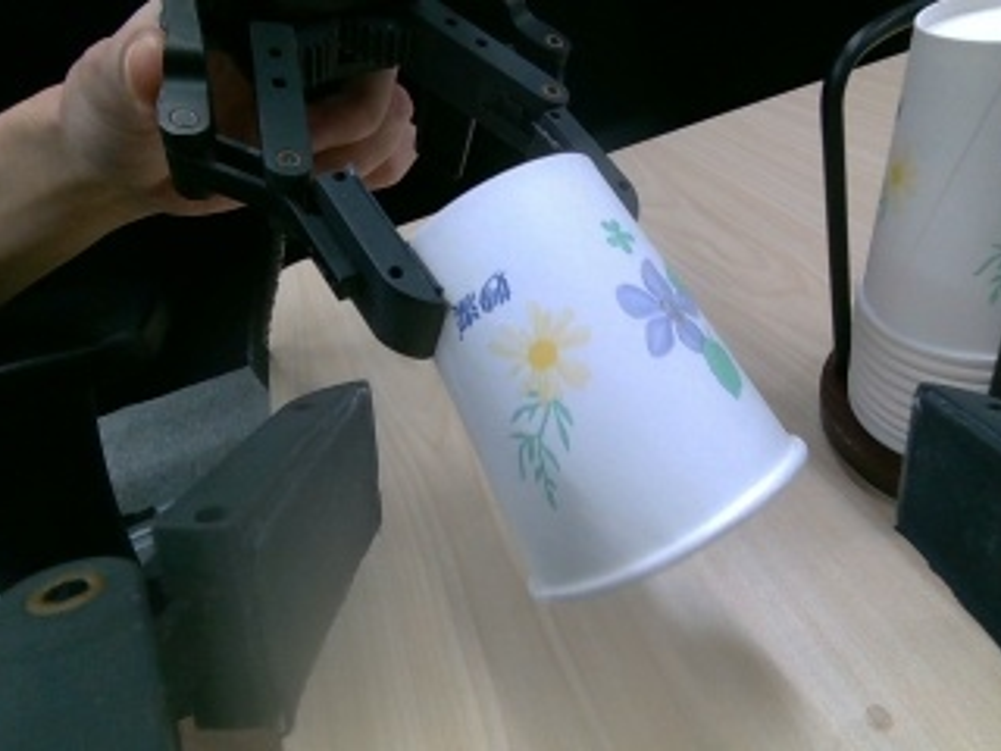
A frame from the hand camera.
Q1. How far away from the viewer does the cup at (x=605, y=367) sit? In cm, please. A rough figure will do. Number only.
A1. 13

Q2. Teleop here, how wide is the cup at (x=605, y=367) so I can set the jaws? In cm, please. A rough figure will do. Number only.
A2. 6

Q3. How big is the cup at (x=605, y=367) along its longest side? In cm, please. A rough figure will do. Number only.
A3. 8

